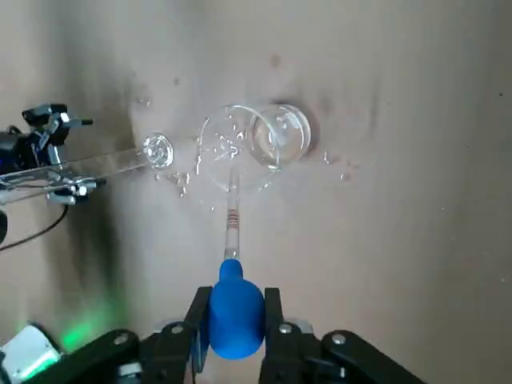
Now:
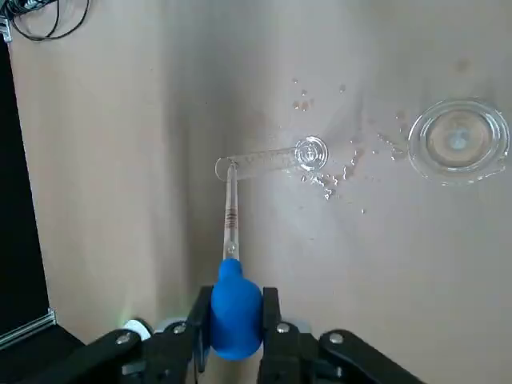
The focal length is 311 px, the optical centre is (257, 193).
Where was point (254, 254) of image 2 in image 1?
[127, 254]
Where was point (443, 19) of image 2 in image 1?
[253, 13]
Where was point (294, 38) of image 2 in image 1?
[127, 27]
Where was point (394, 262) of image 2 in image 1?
[243, 257]
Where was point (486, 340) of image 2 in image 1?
[320, 324]
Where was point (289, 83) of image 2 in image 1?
[129, 77]
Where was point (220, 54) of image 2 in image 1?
[60, 41]
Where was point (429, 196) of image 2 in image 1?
[262, 193]
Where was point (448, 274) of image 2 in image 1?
[286, 267]
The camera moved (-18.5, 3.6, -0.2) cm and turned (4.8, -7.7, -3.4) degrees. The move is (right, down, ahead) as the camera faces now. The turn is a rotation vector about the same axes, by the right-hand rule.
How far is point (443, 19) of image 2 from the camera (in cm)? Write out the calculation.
Same point in image 1: (253, 13)
Lens distortion: small
Without the rotation = (253, 13) rotated by (-4.8, 7.7, 3.4) degrees = (304, 46)
Shift in x = 304 - 443 = -139 px
Pixels from centre = 304 - 257 = 47 px
Depth = (focal length * move right - pixels from centre * move ahead) / shift = (311 * (-18.5) - 47 * (-0.2)) / (-139) = (-5753.5 - (-9.4)) / (-139) = -5744.1 / (-139) = 41.3 cm
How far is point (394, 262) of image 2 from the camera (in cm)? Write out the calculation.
Same point in image 1: (243, 257)
Lens distortion: small
Without the rotation = (243, 257) rotated by (-4.8, 7.7, 3.4) degrees = (280, 285)
Shift in x = 280 - 394 = -114 px
Pixels from centre = 280 - 257 = 23 px
Depth = (focal length * move right - pixels from centre * move ahead) / shift = (311 * (-18.5) - 23 * (-0.2)) / (-114) = (-5753.5 - (-4.6)) / (-114) = -5748.9 / (-114) = 50.4 cm
